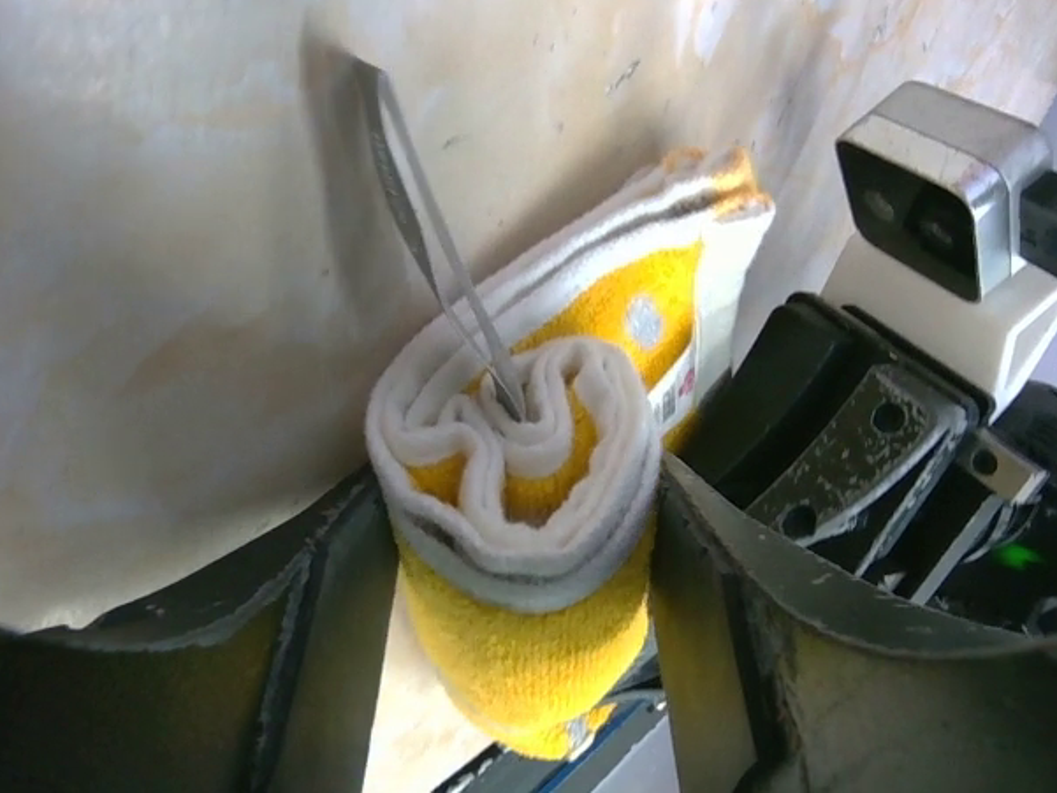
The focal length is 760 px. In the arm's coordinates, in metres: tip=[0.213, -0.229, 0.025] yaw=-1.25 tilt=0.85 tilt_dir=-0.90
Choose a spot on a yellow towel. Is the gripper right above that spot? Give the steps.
Yellow towel: pixel (533, 477)
Where the gripper would land: (446, 424)
Gap right in the image ≈ -0.010 m (as if seen from straight overhead; perspective puts the point's pixel right of the landing spot)
Gap up in the image ≈ 0.013 m (as if seen from straight overhead; perspective puts the point's pixel below the landing spot)
Image right, in the arm's axes = (cos(yaw), sin(yaw)) = (cos(-1.25), sin(-1.25)) = (0.315, -0.949)
Image up, in the arm's axes = (-sin(yaw), cos(yaw)) = (0.949, 0.315)
Move = gap right × image right + gap up × image up = -0.010 × (0.315, -0.949) + 0.013 × (0.949, 0.315) = (0.009, 0.014) m
Target = tip + move = (0.213, -0.229) + (0.009, 0.014) = (0.222, -0.215) m
Distance to move = √(0.009² + 0.014²) = 0.017 m
Lined up (within 0.02 m)? 0.017 < 0.02, so yes
